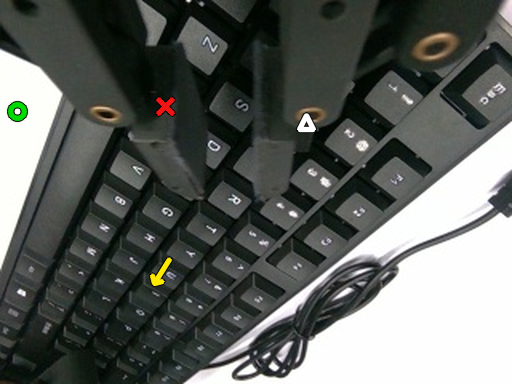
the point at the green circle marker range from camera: 5.9 in.
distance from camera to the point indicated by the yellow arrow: 6.8 in.
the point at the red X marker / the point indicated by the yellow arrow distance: 4.8 in.
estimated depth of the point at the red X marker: 2.9 in.
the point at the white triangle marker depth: 2.8 in.
